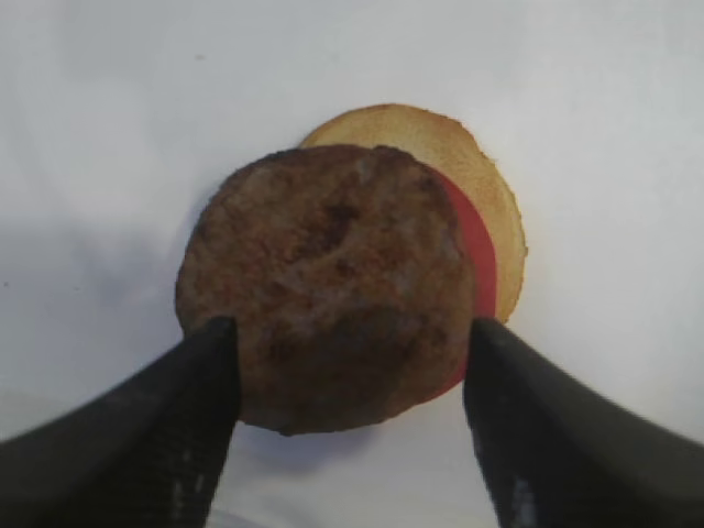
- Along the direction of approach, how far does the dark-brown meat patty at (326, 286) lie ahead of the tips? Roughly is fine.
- 4cm
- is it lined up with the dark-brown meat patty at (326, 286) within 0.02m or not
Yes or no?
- yes
